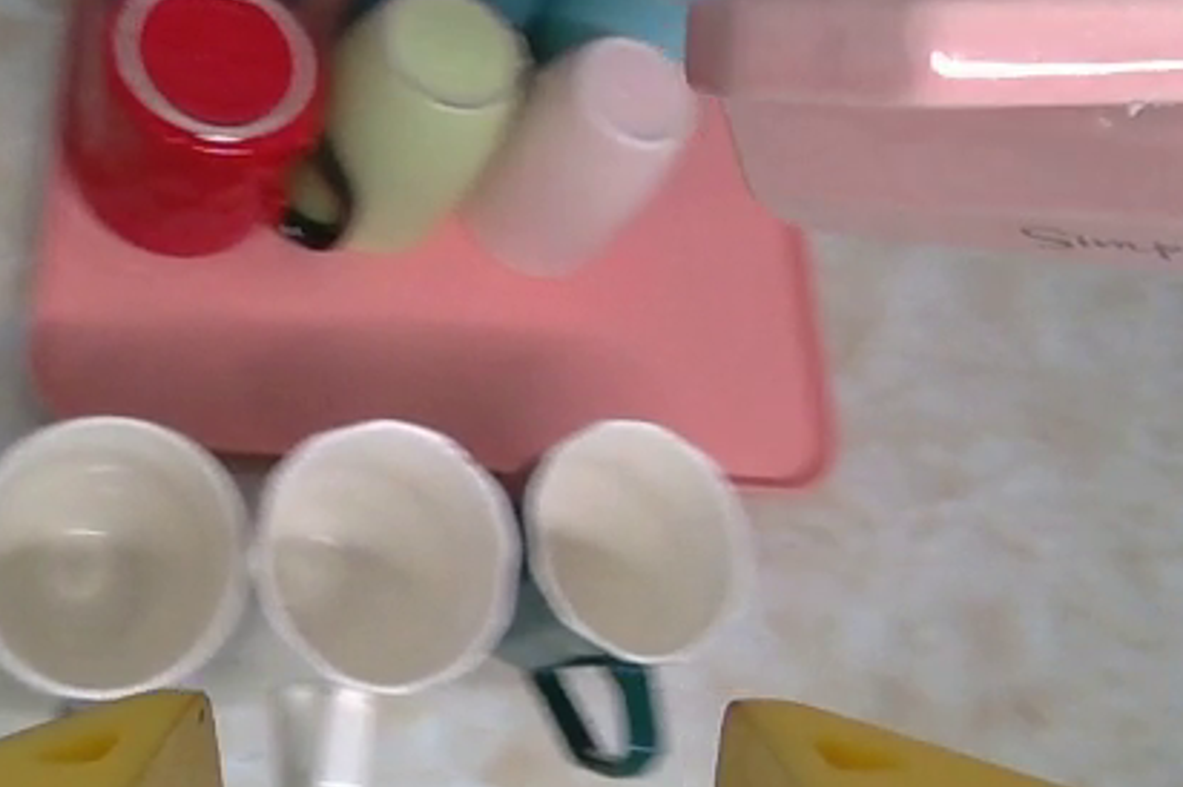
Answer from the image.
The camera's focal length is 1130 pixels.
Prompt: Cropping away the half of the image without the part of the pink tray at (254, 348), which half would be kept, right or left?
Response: left

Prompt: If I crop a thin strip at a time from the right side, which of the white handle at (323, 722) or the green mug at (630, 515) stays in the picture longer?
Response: the white handle

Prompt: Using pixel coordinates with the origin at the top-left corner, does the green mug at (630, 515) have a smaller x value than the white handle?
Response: no

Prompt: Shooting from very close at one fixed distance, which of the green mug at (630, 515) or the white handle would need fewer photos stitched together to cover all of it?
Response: the white handle

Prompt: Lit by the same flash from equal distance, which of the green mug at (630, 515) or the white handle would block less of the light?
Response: the white handle

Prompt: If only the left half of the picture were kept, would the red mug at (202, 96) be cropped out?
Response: no

